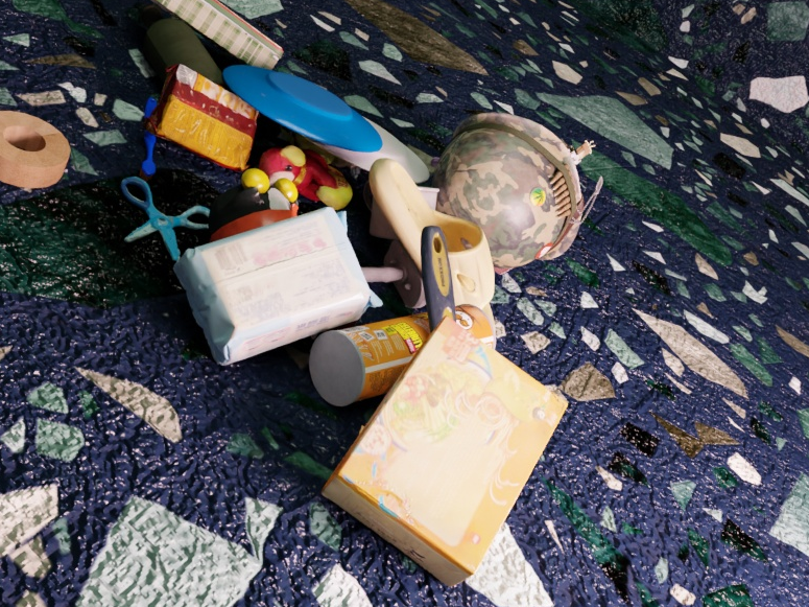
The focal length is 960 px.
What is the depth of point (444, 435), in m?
0.84
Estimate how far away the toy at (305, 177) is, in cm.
120.8
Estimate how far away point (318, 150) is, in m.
1.28
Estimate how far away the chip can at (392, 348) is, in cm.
101.0
